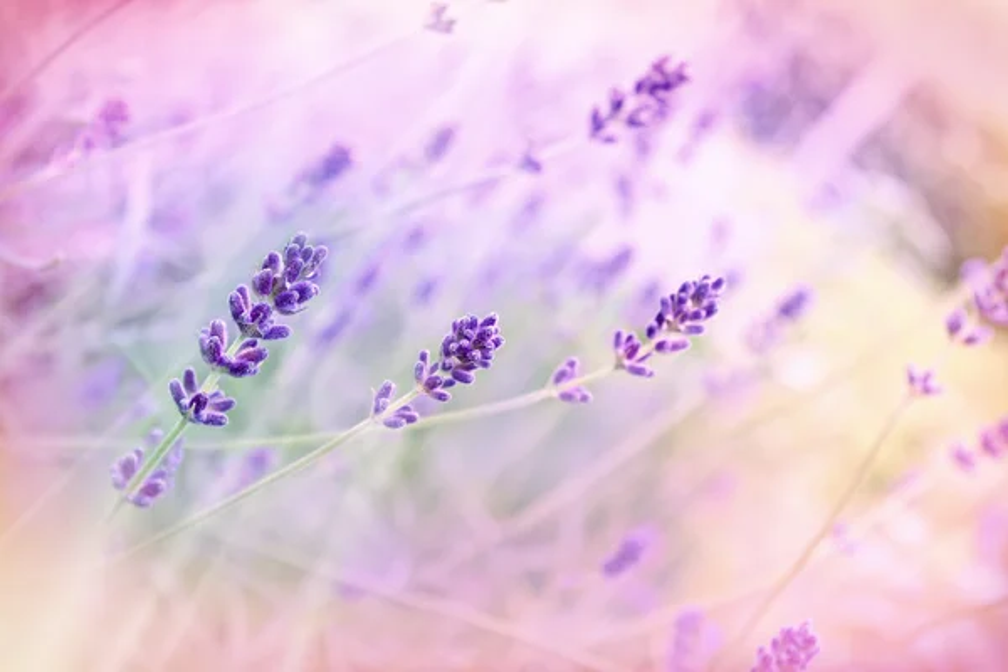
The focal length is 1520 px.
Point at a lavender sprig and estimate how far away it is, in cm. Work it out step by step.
Pixel: (234, 355)
Edges: (110, 516), (311, 247)
Size in the image = √((311 - 110)² + (516 - 247)²) = 336 px
Real size ≈ 6.4 cm
Distance from the camera = focal length × real size / size in the image = 1520 × 6.4 / 336 = 29.0 cm
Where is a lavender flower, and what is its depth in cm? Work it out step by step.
Pixel: (444, 368)
Edges: (378, 420), (498, 321)
Size in the image = √((498 - 378)² + (420 - 321)²) = 156 px
Real size ≈ 3.1 cm
Distance from the camera = focal length × real size / size in the image = 1520 × 3.1 / 156 = 30.2 cm
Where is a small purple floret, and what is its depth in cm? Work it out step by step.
Pixel: (153, 479)
Edges: (116, 489), (182, 449)
Size in the image = √((182 - 116)² + (489 - 449)²) = 77 px
Real size ≈ 1.7 cm
Distance from the camera = focal length × real size / size in the image = 1520 × 1.7 / 77 = 33.6 cm
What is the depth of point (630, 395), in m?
0.485
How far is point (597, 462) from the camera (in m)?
0.475
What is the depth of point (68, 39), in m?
0.420
